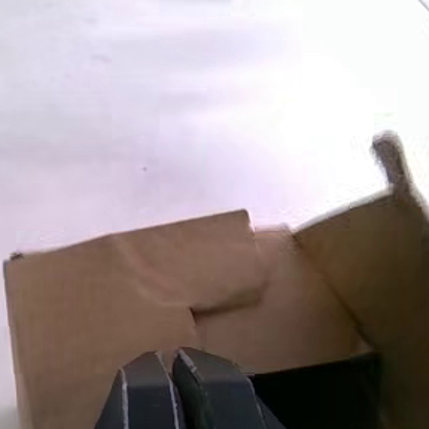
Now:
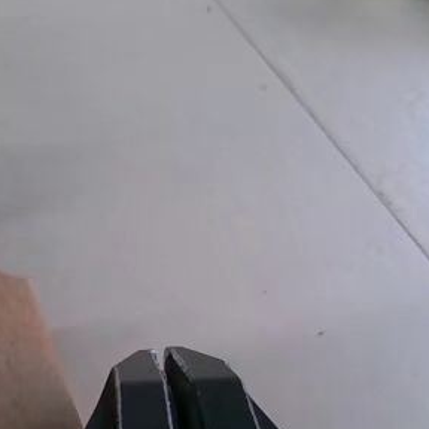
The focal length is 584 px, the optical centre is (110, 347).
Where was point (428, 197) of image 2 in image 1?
out of view
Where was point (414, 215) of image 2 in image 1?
out of view
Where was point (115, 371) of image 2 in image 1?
on the gripper
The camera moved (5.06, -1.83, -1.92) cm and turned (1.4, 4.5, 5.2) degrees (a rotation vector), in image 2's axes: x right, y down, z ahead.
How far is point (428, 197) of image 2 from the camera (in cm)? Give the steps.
Same point in image 1: out of view, so can't triangulate
Depth by eye ≈ 26.9 cm
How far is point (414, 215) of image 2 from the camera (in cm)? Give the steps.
Same point in image 1: out of view, so can't triangulate
Depth by eye ≈ 26.2 cm
